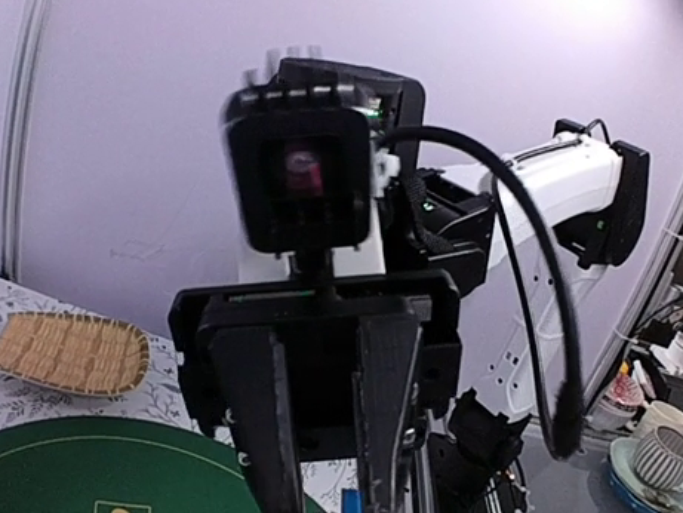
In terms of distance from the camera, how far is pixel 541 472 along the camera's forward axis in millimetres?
658

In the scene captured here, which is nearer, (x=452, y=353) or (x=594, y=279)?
(x=452, y=353)

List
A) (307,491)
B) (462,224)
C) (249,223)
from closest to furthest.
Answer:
(249,223) < (462,224) < (307,491)

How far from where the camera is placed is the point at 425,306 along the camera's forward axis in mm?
171

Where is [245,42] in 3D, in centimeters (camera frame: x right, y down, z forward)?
(-13.0, -29.0, 63.4)

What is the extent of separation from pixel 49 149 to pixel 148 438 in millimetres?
484

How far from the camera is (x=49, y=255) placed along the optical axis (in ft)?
2.494

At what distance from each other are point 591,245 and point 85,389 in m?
0.563

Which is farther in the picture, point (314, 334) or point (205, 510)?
point (205, 510)

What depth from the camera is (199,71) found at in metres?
0.651

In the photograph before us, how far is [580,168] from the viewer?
355 millimetres

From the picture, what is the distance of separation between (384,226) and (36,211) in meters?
0.714

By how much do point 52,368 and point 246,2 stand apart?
0.538 meters

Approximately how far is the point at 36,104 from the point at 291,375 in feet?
2.456

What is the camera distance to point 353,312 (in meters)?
0.158

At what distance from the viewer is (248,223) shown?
0.131 metres

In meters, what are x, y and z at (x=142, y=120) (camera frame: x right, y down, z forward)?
(-0.287, -0.198, 0.677)

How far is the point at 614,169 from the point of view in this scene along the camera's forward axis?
38.0 centimetres

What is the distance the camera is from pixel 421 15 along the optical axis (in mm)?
606

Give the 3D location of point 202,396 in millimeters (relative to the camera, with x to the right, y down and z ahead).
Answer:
(-52, 52, 179)

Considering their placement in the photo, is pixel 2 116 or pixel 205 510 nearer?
pixel 205 510

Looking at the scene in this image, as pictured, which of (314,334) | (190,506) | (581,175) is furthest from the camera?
(190,506)

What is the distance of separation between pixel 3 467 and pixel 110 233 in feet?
1.378
